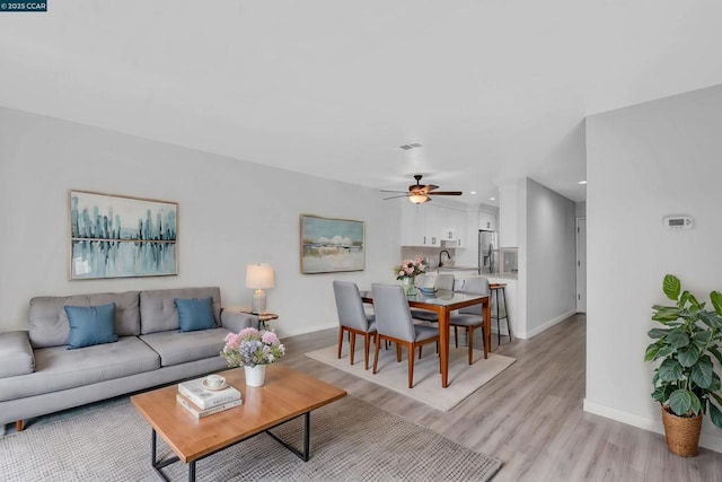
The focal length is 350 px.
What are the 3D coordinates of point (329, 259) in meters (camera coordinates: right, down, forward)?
(-0.50, 0.29, 5.63)

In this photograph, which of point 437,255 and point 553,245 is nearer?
point 553,245

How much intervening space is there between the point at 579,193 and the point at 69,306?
7381 mm

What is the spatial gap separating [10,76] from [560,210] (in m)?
7.33

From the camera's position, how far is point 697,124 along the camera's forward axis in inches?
96.2

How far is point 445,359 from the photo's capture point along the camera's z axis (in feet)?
10.7

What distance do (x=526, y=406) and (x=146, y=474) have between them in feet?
9.08

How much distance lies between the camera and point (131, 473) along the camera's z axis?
79.2 inches

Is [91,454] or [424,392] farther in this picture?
[424,392]

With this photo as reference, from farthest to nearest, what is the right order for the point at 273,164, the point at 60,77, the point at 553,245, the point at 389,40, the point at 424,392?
the point at 553,245 > the point at 273,164 > the point at 424,392 > the point at 60,77 > the point at 389,40

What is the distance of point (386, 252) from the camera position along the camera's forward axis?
6660mm

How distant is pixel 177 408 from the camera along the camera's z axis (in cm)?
202

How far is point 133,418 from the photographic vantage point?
264cm

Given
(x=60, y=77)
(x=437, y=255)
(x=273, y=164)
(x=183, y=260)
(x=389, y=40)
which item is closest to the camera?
(x=389, y=40)

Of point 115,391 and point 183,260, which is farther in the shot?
point 183,260

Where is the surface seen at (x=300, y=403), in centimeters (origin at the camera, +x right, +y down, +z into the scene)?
(-36, 97, 207)

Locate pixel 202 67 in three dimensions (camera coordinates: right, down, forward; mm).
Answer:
(-1029, -1127, 2262)

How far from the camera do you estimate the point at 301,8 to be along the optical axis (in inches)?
67.0

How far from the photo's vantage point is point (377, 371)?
146 inches

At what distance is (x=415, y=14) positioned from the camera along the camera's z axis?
1728mm

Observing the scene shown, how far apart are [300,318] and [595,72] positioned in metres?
4.46

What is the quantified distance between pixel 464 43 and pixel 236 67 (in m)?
1.41

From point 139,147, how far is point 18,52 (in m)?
1.60
